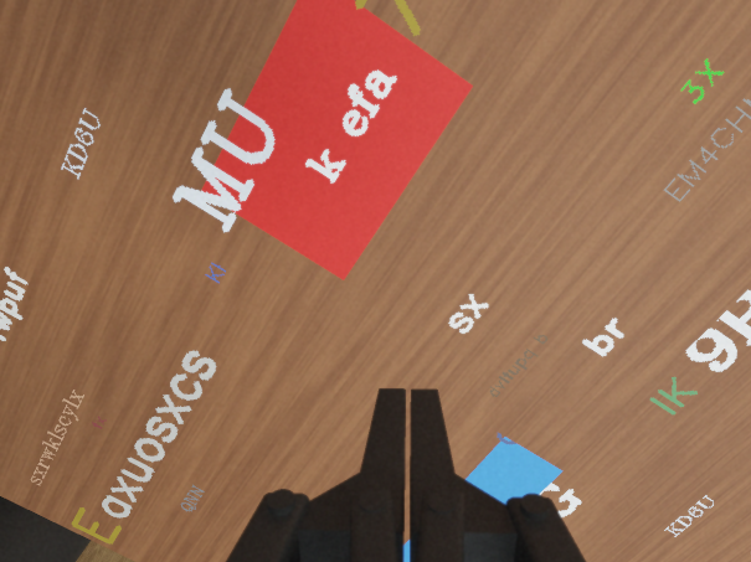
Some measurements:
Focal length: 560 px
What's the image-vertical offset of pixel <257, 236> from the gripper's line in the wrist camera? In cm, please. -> Up by 1.7 cm.
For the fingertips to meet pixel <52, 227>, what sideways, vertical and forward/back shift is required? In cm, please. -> Left by 13.8 cm; up by 1.9 cm; forward by 9.7 cm.
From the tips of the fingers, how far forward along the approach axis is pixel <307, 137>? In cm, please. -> 9.2 cm.
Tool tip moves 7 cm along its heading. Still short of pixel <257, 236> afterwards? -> Yes.
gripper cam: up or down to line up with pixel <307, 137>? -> Up.
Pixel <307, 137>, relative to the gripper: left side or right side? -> Left.
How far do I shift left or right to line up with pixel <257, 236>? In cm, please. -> Left by 5.7 cm.
